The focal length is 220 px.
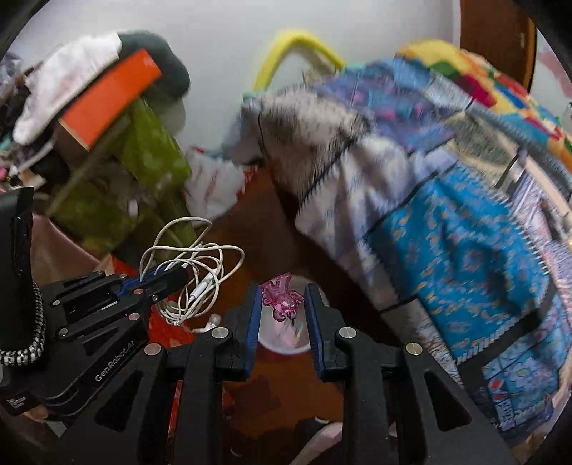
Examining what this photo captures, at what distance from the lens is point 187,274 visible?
6.47 inches

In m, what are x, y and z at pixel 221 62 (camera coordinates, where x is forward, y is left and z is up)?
(0.717, 0.249, 0.761)

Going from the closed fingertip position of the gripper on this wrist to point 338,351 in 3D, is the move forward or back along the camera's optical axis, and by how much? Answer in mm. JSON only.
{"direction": "back", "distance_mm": 60}

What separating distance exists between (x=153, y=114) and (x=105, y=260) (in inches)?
17.18

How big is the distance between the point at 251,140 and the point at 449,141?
43.4cm

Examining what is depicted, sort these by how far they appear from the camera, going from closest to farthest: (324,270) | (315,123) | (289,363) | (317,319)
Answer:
(317,319), (315,123), (289,363), (324,270)

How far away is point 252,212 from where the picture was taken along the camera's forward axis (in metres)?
0.88

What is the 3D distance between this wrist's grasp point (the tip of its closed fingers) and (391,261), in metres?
0.21

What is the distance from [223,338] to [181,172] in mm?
586

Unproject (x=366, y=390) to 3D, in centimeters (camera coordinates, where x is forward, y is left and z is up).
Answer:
(4.7, -2.4, -4.3)

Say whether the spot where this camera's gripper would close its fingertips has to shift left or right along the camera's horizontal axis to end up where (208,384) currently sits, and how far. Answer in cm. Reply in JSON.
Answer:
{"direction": "left", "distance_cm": 2.1}

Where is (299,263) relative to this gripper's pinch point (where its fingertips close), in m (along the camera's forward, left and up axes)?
(0.604, -0.069, -0.053)

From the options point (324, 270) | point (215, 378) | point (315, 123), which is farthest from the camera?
point (324, 270)

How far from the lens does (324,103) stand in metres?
0.32

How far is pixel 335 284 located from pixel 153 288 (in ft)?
2.00

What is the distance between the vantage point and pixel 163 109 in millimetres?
737

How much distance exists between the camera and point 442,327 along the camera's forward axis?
0.722 feet

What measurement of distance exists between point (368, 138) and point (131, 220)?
629 millimetres

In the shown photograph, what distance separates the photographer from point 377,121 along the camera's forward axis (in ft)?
0.92

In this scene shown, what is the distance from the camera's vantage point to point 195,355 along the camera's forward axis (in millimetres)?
62

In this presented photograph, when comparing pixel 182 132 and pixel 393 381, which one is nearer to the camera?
pixel 393 381

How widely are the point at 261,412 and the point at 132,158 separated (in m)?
0.80

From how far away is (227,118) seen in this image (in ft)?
3.11

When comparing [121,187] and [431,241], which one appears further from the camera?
[121,187]

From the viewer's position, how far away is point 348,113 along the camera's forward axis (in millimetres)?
286

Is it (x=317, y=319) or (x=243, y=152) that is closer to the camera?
(x=317, y=319)

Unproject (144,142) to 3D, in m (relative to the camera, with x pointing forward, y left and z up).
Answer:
(0.434, 0.331, 0.232)
